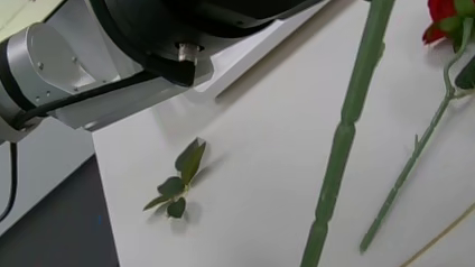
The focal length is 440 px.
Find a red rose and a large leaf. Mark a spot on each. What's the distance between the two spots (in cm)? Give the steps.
Red rose: at (440, 1), depth ~ 43.1 cm
Large leaf: at (189, 168), depth ~ 59.3 cm
Offset across the image ~ 29.6 cm
Depth offset = 59.3 - 43.1 = 16.2 cm
Distance = sqrt(offset across the image**2 + depth offset**2) = sqrt(29.6**2 + 16.2**2) = 33.7 cm
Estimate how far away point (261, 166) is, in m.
0.526
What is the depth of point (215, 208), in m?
0.532
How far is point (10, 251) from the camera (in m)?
2.602
